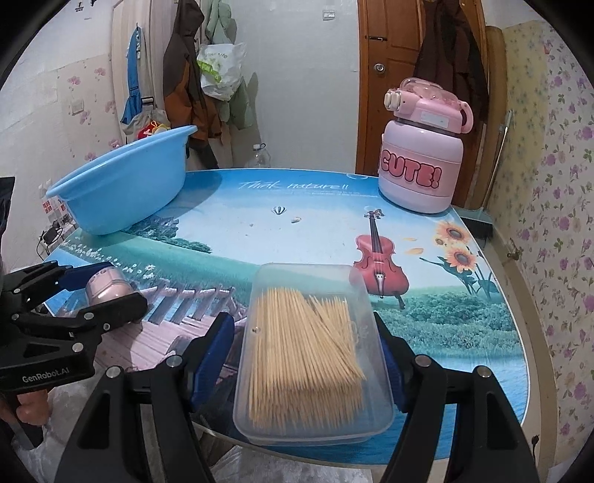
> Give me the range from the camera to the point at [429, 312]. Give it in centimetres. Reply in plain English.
The distance from the camera to the point at [429, 312] is 13.5 cm.
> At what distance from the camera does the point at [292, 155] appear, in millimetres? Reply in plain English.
The point at [292, 155] sits 1610 mm from the camera.
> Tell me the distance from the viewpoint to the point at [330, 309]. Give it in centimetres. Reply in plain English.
In this image, the depth of the point at [330, 309] is roughly 12.0 cm.
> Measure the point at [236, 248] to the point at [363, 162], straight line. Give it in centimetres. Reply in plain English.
The point at [363, 162] lies at a distance from the point at [236, 248] of about 153.7 cm.
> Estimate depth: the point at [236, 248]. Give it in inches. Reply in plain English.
Relative to the camera, the point at [236, 248] sits at a depth of 7.7 in.
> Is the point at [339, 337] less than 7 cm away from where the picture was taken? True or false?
false
